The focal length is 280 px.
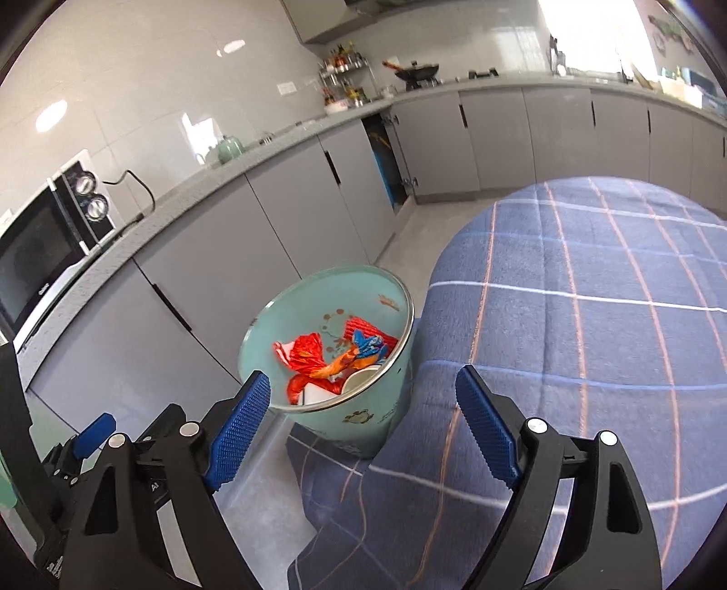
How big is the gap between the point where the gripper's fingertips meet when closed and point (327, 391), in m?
0.228

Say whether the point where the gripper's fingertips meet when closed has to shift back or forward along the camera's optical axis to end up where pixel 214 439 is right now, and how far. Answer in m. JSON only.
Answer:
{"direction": "back", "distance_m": 0.063}

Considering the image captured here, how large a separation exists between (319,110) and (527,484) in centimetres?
222.7

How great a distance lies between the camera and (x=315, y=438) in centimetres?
45.1

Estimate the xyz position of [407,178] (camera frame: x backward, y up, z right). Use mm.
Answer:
(-1776, 819, 325)

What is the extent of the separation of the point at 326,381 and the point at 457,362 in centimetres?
20.7

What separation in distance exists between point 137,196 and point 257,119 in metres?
0.835

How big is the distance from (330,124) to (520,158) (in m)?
1.151

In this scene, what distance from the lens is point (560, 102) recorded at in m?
0.957

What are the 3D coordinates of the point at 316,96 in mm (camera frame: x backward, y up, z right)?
(-1673, 1496, -323)

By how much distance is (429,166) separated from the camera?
5.396 feet

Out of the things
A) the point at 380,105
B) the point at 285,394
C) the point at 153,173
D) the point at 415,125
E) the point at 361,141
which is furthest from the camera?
the point at 415,125

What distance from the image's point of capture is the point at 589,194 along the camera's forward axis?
0.991 ft

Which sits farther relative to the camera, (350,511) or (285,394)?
(285,394)

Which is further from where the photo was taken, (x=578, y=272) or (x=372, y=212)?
(x=372, y=212)

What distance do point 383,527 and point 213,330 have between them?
0.643 meters

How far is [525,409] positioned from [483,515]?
0.241ft

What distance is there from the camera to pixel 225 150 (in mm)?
1092

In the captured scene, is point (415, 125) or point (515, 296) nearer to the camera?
point (515, 296)

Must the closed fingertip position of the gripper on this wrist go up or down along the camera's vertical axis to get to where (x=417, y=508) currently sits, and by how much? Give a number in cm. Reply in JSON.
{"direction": "down", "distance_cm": 10.6}

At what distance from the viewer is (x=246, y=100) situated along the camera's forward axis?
1212 mm

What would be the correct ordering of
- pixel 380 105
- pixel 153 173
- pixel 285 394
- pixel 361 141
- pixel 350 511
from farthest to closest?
pixel 380 105 > pixel 361 141 > pixel 153 173 > pixel 285 394 > pixel 350 511

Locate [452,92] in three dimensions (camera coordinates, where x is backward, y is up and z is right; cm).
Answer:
(-123.0, 117.9, 53.1)

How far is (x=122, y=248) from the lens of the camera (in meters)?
0.420

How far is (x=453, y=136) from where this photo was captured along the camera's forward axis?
1.432m

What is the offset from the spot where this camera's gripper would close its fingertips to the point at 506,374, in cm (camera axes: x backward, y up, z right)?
(-4.6, -1.7, 10.3)

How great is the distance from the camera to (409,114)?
144.1 cm
